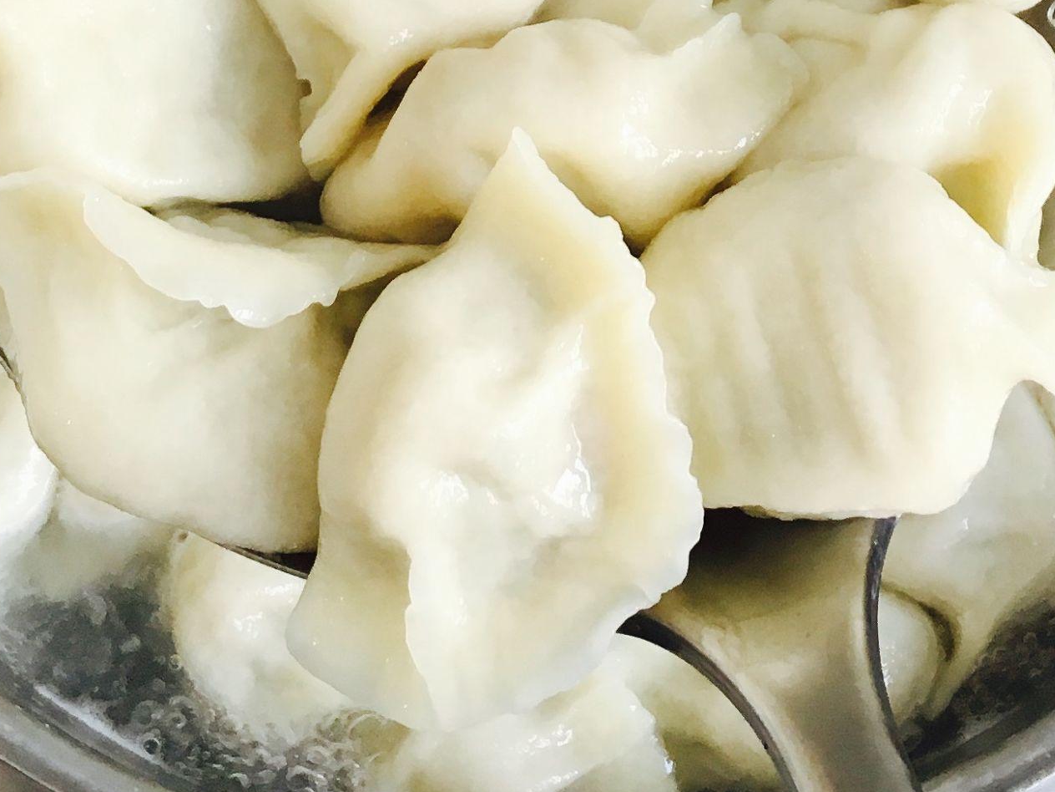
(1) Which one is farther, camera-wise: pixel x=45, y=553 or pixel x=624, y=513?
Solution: pixel x=45, y=553
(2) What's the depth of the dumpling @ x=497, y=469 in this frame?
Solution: about 0.278 metres
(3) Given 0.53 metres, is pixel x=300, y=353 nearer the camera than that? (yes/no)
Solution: yes
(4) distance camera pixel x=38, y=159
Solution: about 0.293 metres
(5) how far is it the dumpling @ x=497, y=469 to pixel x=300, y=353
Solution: about 0.033 metres
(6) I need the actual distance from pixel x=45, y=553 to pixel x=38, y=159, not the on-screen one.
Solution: about 0.095 metres
